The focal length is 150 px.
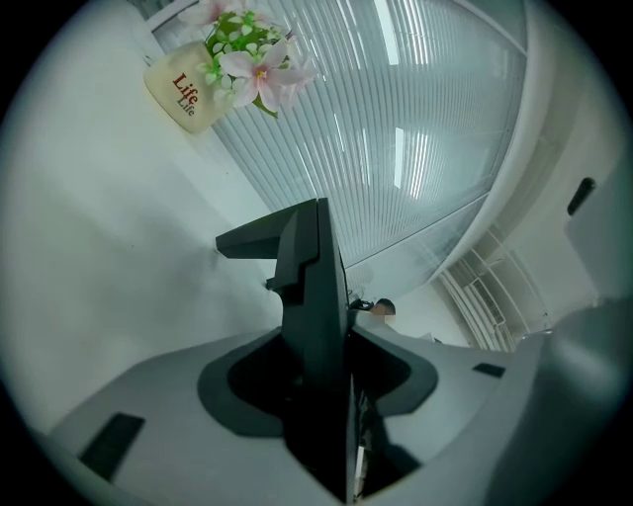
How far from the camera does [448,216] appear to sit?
0.817 meters

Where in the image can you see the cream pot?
(184, 92)

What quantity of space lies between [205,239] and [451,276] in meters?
3.184

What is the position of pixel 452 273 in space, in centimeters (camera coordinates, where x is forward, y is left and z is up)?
(217.6, -249.8, -36.8)

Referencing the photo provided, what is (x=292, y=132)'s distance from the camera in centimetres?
29.8

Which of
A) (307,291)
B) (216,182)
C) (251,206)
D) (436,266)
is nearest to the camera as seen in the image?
(307,291)

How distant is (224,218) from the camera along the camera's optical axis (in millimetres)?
176

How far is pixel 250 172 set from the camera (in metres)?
0.340

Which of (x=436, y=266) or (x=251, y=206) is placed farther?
(x=436, y=266)

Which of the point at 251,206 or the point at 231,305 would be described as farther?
the point at 251,206

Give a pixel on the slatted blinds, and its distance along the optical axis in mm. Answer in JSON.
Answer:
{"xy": [425, 148], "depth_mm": 408}

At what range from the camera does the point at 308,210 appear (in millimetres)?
104

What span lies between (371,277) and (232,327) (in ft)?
3.631

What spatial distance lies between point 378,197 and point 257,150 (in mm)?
447

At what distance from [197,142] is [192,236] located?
6.39 inches

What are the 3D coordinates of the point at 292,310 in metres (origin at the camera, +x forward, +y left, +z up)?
(0.083, 0.014, -0.034)

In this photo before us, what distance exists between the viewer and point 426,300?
2.191 meters

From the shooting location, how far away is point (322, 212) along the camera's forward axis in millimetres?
103

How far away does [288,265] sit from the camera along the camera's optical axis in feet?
0.308
